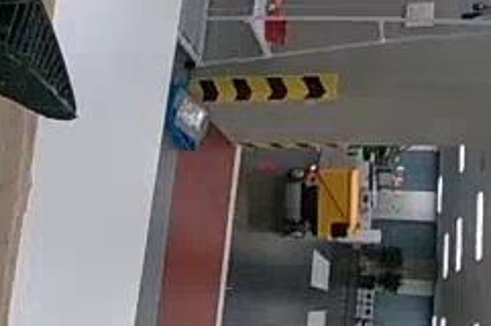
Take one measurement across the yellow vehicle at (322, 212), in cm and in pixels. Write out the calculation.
Actual span ≈ 71.3 cm
Endpoints: (322, 170), (322, 237)
Apparent span = 237 − 170 = 67 px
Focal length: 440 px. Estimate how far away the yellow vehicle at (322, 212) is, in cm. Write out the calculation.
Depth = focal length × actual span / apparent span = 440 × 71.3 / 67 = 468.2 cm
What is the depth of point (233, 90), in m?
2.300
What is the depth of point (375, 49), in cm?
207.1
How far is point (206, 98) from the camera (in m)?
2.375
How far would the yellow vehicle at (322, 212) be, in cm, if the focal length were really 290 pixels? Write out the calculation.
Depth = focal length × actual span / apparent span = 290 × 71.3 / 67 = 308.6 cm
